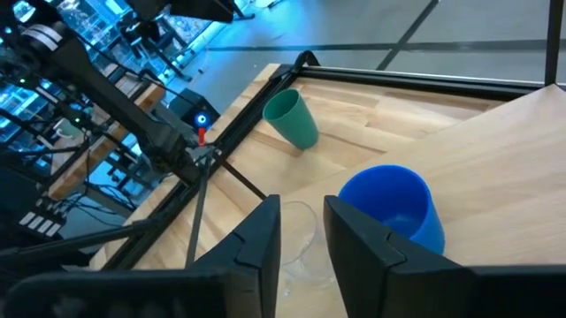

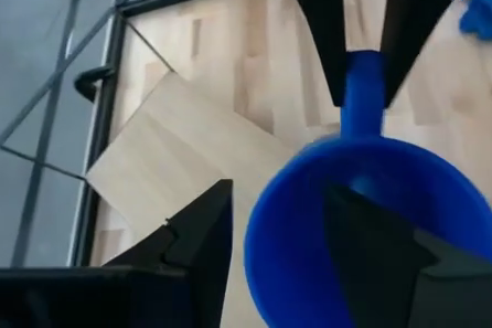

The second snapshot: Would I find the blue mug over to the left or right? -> right
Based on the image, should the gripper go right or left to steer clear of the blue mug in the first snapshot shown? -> left
